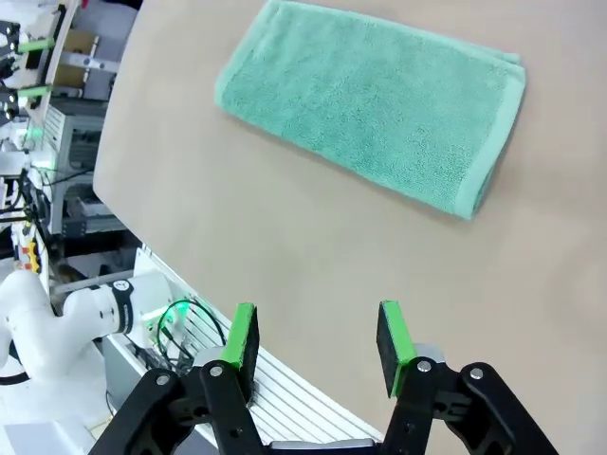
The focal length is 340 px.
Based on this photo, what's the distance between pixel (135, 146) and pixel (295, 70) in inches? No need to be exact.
~15 in
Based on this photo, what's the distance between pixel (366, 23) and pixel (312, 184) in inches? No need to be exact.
~8 in
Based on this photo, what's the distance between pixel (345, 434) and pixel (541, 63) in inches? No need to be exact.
~24 in
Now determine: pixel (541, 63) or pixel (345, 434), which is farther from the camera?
Pixel (345, 434)
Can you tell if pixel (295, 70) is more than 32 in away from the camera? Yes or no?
No
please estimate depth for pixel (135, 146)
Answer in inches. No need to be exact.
~23 in
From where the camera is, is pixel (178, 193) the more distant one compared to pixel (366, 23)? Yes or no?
Yes
